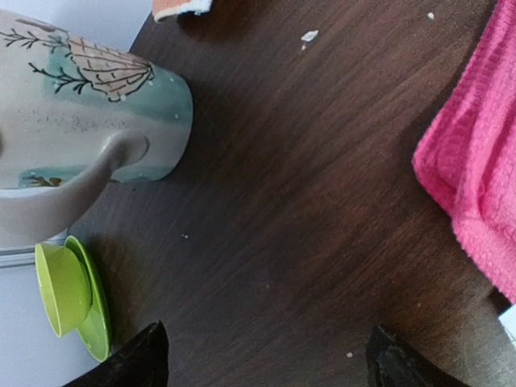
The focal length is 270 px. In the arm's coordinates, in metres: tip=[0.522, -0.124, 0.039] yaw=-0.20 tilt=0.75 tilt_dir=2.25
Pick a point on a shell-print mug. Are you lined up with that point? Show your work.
Shell-print mug: pixel (92, 116)
Where the gripper would land if lowered vertically: (300, 320)
Error right in the image ≈ -0.063 m
Error up in the image ≈ 0.089 m
Image right, in the arm's axes = (cos(yaw), sin(yaw)) = (cos(-0.20), sin(-0.20)) = (0.980, -0.199)
Image up, in the arm's axes = (-sin(yaw), cos(yaw)) = (0.199, 0.980)
Move = error right * image right + error up * image up = -0.063 * (0.980, -0.199) + 0.089 * (0.199, 0.980) = (-0.044, 0.100) m
Goal = tip + move = (0.522, -0.124) + (-0.044, 0.100) = (0.478, -0.024) m
Distance to move = sqrt((-0.044)^2 + 0.100^2) = 0.109 m
Lined up (within 0.02 m)? 0.109 >= 0.02, so no
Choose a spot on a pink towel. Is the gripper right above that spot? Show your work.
Pink towel: pixel (464, 159)
Where the gripper would land if lowered vertically: (300, 320)
Error right in the image ≈ 0.066 m
Error up in the image ≈ 0.066 m
Image right, in the arm's axes = (cos(yaw), sin(yaw)) = (cos(-0.20), sin(-0.20)) = (0.980, -0.199)
Image up, in the arm's axes = (-sin(yaw), cos(yaw)) = (0.199, 0.980)
Move = error right * image right + error up * image up = 0.066 * (0.980, -0.199) + 0.066 * (0.199, 0.980) = (0.078, 0.052) m
Goal = tip + move = (0.522, -0.124) + (0.078, 0.052) = (0.600, -0.072) m
Distance to move = sqrt(0.078^2 + 0.052^2) = 0.094 m
Lined up (within 0.02 m)? 0.094 >= 0.02, so no
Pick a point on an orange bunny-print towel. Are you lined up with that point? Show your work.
Orange bunny-print towel: pixel (160, 12)
Where the gripper would land if lowered vertically: (300, 320)
Error right in the image ≈ -0.079 m
Error up in the image ≈ 0.175 m
Image right, in the arm's axes = (cos(yaw), sin(yaw)) = (cos(-0.20), sin(-0.20)) = (0.980, -0.199)
Image up, in the arm's axes = (-sin(yaw), cos(yaw)) = (0.199, 0.980)
Move = error right * image right + error up * image up = -0.079 * (0.980, -0.199) + 0.175 * (0.199, 0.980) = (-0.043, 0.187) m
Goal = tip + move = (0.522, -0.124) + (-0.043, 0.187) = (0.479, 0.063) m
Distance to move = sqrt((-0.043)^2 + 0.187^2) = 0.192 m
Lined up (within 0.02 m)? 0.192 >= 0.02, so no
